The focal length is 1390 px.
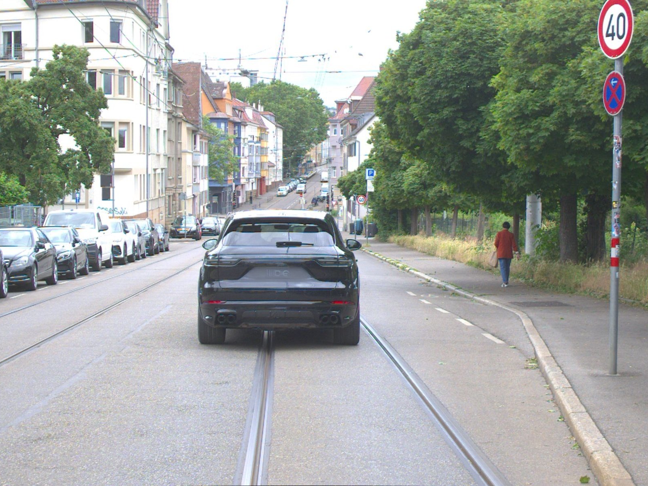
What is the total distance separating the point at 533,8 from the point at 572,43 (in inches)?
63.2

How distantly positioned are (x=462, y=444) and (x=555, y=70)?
14915mm

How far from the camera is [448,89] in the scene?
1199 inches

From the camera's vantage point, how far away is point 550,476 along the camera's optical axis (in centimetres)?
875

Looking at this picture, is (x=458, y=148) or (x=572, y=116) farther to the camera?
(x=458, y=148)

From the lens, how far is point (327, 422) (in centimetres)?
1095

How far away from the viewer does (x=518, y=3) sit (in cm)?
3095

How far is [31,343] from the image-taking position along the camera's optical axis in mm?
17400

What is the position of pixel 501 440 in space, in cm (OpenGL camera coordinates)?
(130, -143, -1018)

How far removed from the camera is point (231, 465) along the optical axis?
29.5 ft

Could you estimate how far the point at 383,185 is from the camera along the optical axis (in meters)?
75.2

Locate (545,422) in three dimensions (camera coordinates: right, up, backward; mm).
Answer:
(1788, -1441, -11237)

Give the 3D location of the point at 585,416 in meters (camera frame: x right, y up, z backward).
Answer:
(2.03, -1.34, -10.82)

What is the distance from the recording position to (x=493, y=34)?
1159 inches

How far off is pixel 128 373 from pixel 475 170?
67.1ft

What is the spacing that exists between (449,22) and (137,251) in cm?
2073

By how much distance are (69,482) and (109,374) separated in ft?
18.8

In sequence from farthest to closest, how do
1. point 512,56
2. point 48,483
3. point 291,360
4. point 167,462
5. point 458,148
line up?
point 458,148
point 512,56
point 291,360
point 167,462
point 48,483

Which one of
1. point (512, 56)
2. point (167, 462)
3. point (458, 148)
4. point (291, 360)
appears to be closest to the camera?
point (167, 462)

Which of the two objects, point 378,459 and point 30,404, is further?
point 30,404

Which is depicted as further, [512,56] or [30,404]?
[512,56]

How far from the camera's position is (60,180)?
58.8 metres

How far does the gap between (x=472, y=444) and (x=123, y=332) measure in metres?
9.99
